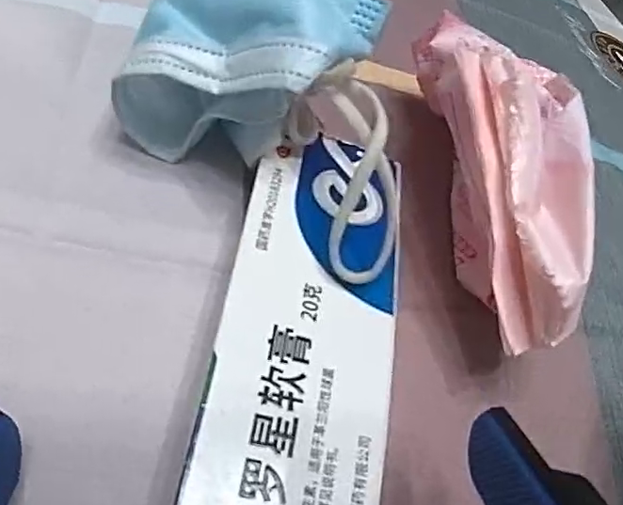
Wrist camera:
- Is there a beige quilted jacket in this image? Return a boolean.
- false
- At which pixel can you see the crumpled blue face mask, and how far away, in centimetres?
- (247,56), 14 cm
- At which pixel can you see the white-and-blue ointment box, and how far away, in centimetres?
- (294,404), 11 cm
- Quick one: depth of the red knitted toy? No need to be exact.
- No red knitted toy in view, so I can't say.
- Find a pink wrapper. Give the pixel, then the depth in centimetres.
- (519,207), 14 cm
